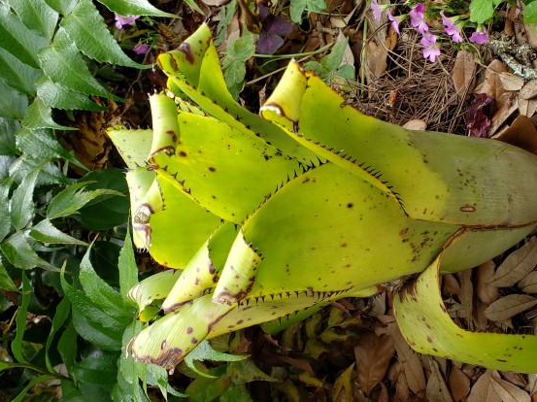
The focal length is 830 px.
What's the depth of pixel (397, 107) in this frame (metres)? Approx. 0.755 m
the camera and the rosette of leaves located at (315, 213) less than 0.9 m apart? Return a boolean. True
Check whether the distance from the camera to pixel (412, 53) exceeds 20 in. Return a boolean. True
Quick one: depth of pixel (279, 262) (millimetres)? Approx. 509 mm
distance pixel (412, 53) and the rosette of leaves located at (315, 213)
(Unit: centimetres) Approx. 28.6 cm
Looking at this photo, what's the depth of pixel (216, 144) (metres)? Approx. 0.498 m
